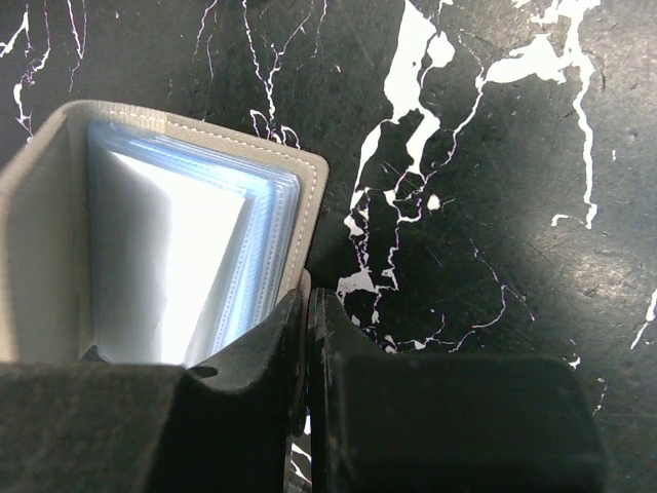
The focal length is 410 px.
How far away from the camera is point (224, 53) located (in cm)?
13.7

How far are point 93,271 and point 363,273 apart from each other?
0.388 ft

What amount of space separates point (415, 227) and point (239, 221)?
6.0 cm

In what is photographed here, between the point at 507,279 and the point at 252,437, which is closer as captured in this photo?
the point at 252,437

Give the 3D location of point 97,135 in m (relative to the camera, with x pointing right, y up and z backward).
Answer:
(-0.092, 0.046, -0.158)

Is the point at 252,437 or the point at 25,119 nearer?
the point at 252,437

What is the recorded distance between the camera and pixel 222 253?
148 mm

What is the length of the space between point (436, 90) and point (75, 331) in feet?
0.562

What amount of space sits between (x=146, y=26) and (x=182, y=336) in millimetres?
120

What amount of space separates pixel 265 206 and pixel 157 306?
0.069 metres

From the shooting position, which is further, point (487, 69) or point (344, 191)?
point (344, 191)

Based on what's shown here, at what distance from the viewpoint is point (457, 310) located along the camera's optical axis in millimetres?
134

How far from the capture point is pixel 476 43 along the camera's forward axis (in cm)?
10.8

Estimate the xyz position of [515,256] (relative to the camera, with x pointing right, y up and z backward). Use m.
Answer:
(0.056, -0.002, -0.121)

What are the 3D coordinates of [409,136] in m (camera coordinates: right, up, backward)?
(0.024, 0.035, -0.122)

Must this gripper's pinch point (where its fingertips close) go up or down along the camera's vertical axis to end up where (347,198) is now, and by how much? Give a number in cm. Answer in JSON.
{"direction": "up", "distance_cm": 3.4}

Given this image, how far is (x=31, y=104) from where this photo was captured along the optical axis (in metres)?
0.182

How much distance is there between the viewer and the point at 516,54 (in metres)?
0.105

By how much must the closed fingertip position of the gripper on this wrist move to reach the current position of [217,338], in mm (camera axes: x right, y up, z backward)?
(-37, -19, -13)

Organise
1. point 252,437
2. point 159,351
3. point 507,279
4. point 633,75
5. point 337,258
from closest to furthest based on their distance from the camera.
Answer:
point 252,437 < point 633,75 < point 507,279 < point 337,258 < point 159,351

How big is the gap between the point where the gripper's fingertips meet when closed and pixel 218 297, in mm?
35

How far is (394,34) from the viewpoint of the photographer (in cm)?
11.5

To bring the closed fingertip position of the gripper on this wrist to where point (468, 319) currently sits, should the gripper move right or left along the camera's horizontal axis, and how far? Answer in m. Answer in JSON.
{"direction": "right", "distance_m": 0.054}

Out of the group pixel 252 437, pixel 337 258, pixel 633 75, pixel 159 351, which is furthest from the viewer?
pixel 159 351

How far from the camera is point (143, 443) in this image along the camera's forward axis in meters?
0.030

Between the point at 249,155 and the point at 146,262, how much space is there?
6.4 centimetres

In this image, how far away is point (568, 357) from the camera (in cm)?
12.4
